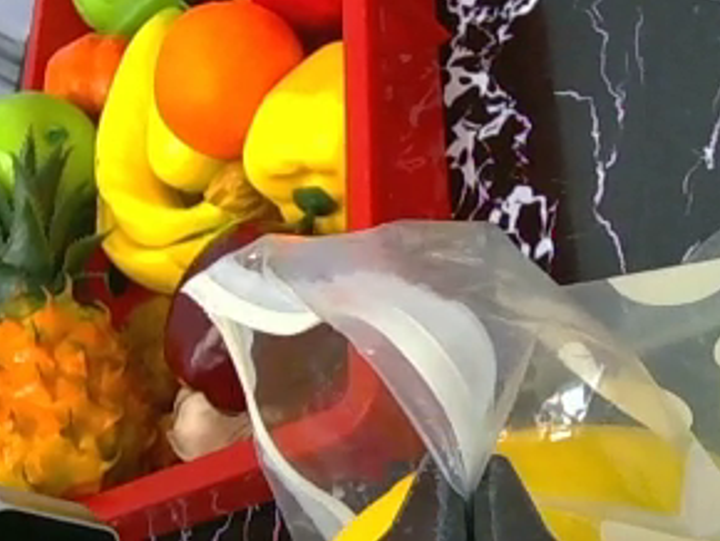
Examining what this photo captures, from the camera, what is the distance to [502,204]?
43.5 cm

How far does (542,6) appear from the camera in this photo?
1.511 feet

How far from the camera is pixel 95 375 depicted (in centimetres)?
46.2

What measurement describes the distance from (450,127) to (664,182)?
0.129 meters

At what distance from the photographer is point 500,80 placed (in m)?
0.464

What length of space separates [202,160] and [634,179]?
233 millimetres

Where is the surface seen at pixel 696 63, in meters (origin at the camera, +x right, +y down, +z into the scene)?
(0.136, -0.084, 0.387)

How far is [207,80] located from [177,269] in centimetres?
10.0

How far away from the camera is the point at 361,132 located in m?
0.394

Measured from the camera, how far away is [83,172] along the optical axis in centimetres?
54.4

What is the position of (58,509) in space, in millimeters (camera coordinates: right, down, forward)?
(-87, 70, 289)

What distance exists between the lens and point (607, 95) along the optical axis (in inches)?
16.31

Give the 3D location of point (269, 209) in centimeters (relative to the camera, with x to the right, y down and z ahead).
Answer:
(-4.3, -2.9, 49.5)

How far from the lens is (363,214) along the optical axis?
37.5cm

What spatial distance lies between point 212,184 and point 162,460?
0.137m

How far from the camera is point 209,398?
437 mm
